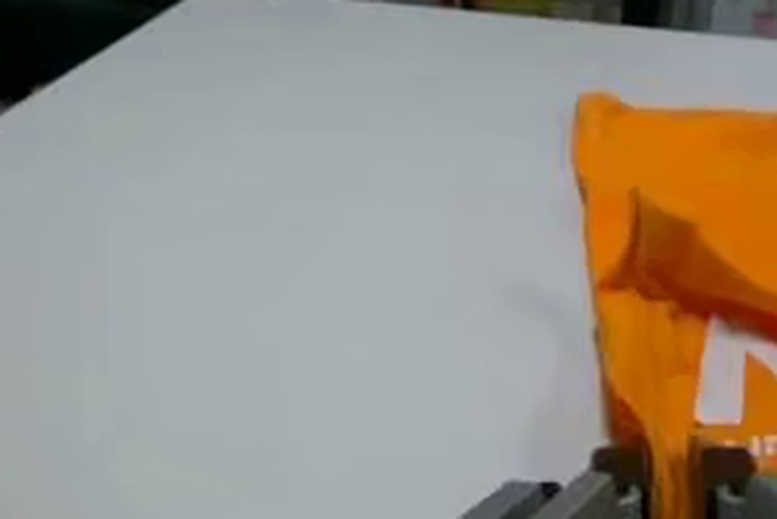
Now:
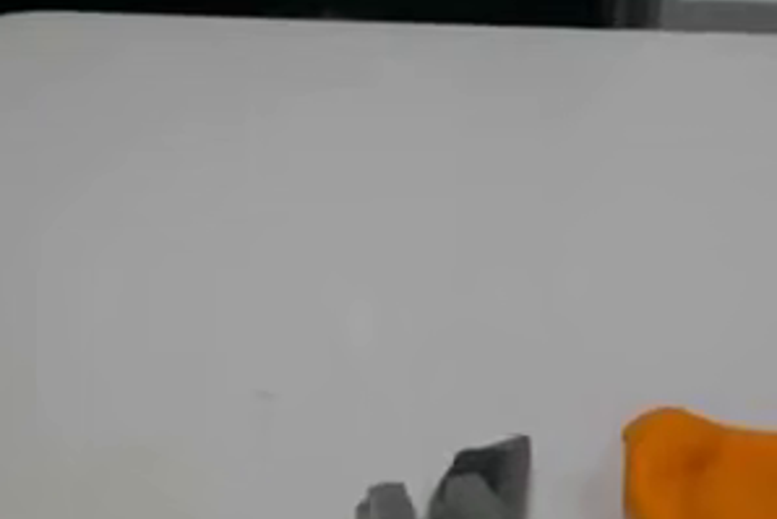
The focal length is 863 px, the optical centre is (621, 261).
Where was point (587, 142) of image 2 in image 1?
[610, 78]
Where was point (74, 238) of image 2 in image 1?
[276, 90]
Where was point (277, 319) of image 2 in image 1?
[403, 131]
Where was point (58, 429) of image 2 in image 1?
[278, 158]
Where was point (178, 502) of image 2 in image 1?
[348, 188]
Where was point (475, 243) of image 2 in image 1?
[529, 113]
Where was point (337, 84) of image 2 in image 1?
[441, 39]
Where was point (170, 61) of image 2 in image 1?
[329, 20]
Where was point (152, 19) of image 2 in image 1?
out of view
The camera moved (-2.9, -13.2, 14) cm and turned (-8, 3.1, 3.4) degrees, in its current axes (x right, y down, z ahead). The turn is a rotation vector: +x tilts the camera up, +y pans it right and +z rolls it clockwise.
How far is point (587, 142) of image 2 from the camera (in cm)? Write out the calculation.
In image 1: (610, 78)
Lens distortion: small
With the camera's turn undone = (610, 78) rotated by (8, -3.1, -3.4) degrees = (547, -51)
Parallax in y = -51 - 142 = -193 px
Pixels from centre = -51 - 261 = -312 px
Depth = (focal length * move down - pixels from centre * move ahead) / parallax = (863 * (-13.2) - (-312) * 14) / (-193) = (-11391.6 - (-4368)) / (-193) = -7023.6 / (-193) = 36.4 cm
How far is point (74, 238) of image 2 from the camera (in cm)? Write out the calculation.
In image 1: (276, 90)
Lens distortion: small
With the camera's turn undone = (276, 90) rotated by (8, -3.1, -3.4) degrees = (192, -22)
Parallax in y = -22 - 238 = -260 px
Pixels from centre = -22 - 261 = -283 px
Depth = (focal length * move down - pixels from centre * move ahead) / parallax = (863 * (-13.2) - (-283) * 14) / (-260) = (-11391.6 - (-3962)) / (-260) = -7429.6 / (-260) = 28.6 cm
